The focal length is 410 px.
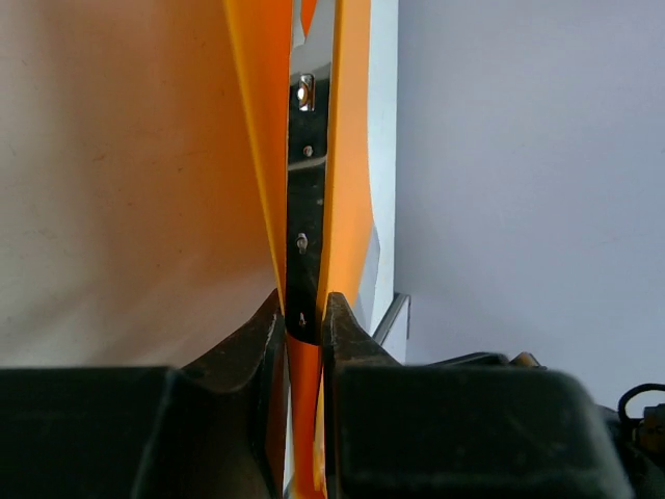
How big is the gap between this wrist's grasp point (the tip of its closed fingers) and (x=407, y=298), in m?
0.554

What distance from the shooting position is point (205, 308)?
213 millimetres

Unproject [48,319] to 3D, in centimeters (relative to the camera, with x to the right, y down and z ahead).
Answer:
(-9.4, 2.2, 13.7)

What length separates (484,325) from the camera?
0.651 m

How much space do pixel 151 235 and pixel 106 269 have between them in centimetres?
2.5

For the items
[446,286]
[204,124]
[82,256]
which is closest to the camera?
[82,256]

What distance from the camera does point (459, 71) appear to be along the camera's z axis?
0.497 meters

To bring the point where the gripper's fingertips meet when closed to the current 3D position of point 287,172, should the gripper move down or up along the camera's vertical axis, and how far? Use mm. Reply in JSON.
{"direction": "up", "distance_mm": 40}

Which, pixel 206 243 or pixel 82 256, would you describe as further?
pixel 206 243

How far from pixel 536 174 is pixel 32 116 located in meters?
0.538

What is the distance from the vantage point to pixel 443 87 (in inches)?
20.18

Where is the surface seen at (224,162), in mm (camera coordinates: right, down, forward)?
(-52, -47, 211)

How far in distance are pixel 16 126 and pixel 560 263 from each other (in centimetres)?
60.7

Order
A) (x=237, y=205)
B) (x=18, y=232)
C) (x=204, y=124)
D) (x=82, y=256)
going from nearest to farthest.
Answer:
(x=18, y=232) → (x=82, y=256) → (x=204, y=124) → (x=237, y=205)

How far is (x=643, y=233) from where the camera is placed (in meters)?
0.500

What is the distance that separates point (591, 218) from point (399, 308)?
291 millimetres

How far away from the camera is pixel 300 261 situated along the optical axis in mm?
121

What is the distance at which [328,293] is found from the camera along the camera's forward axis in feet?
0.409

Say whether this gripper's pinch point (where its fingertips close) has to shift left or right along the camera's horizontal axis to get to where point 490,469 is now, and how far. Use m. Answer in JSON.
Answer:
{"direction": "right", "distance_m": 0.017}

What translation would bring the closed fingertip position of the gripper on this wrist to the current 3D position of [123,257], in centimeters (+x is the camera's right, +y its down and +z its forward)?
(-7.5, -1.5, 1.2)

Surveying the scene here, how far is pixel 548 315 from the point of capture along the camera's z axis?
1.959ft

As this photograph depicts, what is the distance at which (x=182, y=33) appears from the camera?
0.566 ft

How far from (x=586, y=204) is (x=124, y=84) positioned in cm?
54.3

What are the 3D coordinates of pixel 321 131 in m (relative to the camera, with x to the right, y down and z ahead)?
(-0.001, -0.034, 0.114)

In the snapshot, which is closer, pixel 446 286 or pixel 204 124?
pixel 204 124

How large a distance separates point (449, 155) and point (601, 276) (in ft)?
0.853

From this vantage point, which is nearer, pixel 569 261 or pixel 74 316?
pixel 74 316
